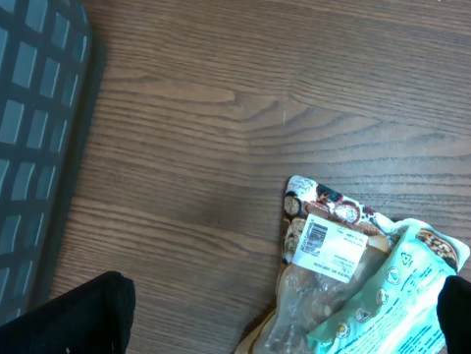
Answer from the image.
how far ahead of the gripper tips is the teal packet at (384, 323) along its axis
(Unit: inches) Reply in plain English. Approximately 3.3 in.
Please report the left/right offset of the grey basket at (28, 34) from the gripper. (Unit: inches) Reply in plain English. It's 6.0 in left.
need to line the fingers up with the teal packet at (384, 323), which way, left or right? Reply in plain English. My answer: right.
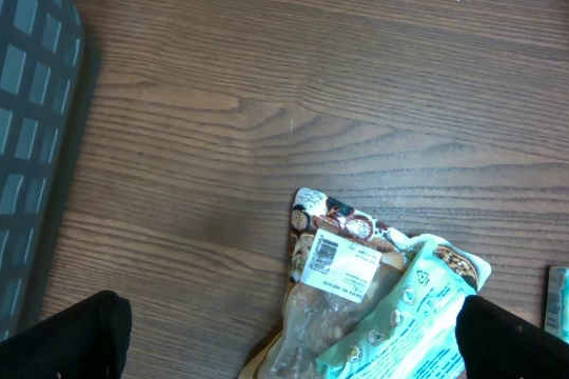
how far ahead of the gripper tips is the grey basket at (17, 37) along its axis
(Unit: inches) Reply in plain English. Approximately 5.4 in.
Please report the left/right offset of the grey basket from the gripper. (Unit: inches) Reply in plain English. It's 6.0 in left.
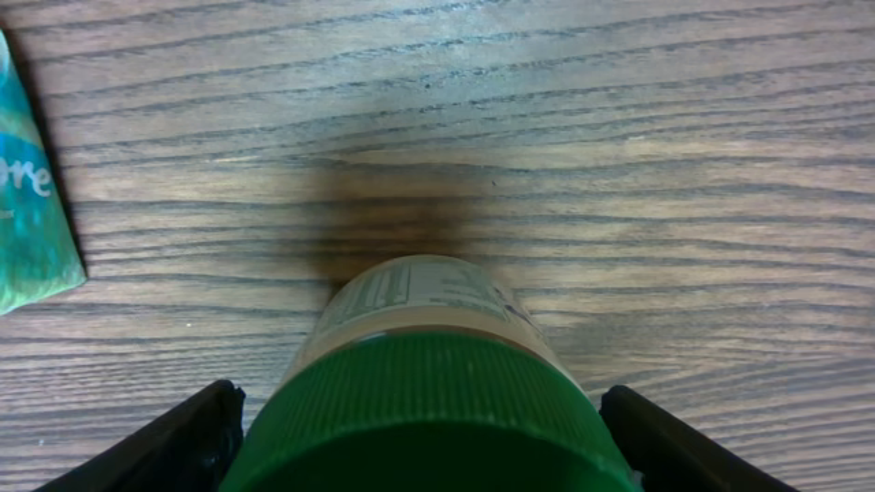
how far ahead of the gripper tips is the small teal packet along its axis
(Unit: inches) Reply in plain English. Approximately 1.1 in.
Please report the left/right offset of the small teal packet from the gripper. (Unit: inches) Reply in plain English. It's 4.0 in left.
